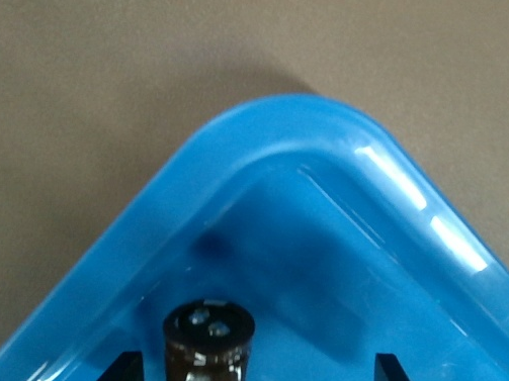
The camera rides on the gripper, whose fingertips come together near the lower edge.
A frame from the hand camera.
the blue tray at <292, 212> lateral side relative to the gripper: right
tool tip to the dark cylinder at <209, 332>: 50mm
